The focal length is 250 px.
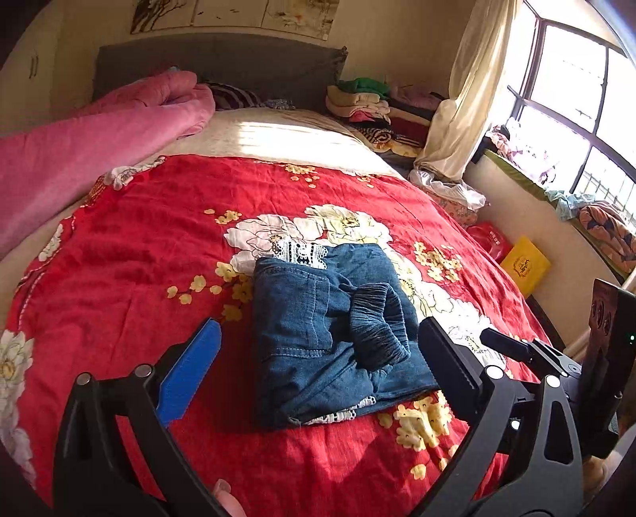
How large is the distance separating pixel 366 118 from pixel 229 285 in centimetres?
158.8

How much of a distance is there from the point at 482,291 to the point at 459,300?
0.071 meters

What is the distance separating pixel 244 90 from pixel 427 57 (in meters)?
1.708

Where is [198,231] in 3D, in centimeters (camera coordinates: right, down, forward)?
(-16.9, -3.2, 32.1)

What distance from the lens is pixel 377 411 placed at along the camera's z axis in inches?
7.61

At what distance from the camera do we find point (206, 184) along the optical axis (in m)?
0.430

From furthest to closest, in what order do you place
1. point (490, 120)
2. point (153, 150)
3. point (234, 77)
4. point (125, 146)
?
point (234, 77) > point (490, 120) > point (153, 150) > point (125, 146)

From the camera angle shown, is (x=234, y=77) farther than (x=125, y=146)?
Yes

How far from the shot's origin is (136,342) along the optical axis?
0.607 feet

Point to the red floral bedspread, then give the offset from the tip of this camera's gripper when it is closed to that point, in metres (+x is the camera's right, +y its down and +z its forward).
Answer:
(130, 254), offset (-0.236, -0.034, 0.115)

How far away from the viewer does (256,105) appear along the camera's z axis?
1406 mm

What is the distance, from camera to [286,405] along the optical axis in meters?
0.143

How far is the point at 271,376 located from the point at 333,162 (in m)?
0.672

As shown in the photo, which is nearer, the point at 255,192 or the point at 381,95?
the point at 255,192

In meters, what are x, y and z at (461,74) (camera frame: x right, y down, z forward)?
(1.171, -1.453, 1.320)

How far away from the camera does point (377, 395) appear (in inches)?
7.63

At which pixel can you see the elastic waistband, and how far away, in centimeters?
(377, 325), 19.5 centimeters

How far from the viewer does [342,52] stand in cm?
154.2

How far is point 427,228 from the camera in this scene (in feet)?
1.650
